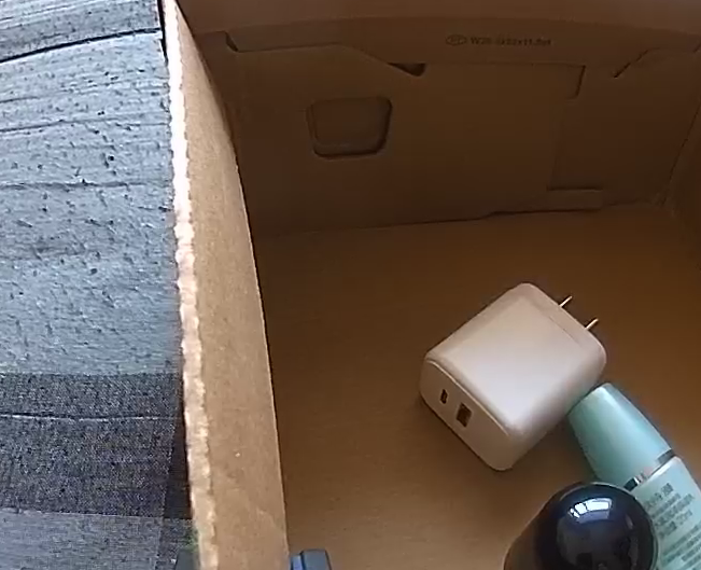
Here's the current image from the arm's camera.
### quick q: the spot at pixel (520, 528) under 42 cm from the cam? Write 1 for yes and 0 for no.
1

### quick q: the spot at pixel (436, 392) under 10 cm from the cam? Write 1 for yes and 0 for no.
0

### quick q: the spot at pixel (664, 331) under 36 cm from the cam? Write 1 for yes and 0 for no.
1

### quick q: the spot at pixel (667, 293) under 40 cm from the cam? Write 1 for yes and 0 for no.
1

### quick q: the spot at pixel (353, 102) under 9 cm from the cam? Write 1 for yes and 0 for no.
0

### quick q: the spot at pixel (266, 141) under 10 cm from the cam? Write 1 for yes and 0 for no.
0

